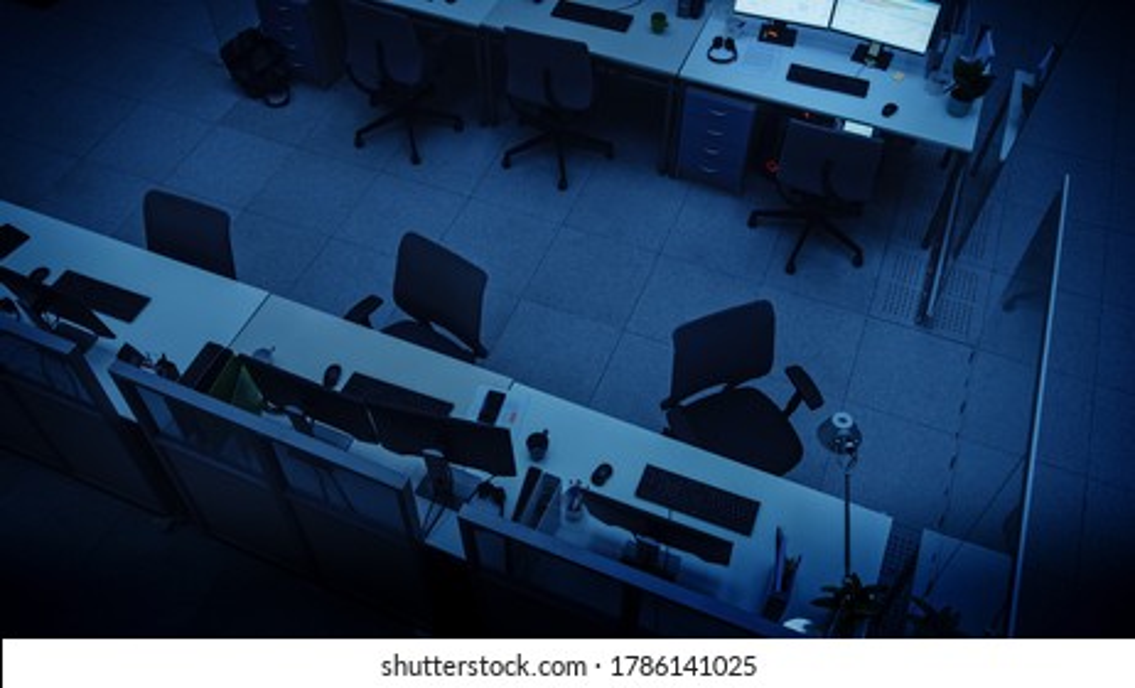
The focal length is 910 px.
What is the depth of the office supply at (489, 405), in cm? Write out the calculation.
Edges: (497, 390), (485, 424)
Real span ≈ 13.8 cm
Span in pixels = √((497 - 485)² + (424 - 390)²) = 36 px
Depth = focal length × real span / span in pixels = 910 × 13.8 / 36 = 348.8 cm
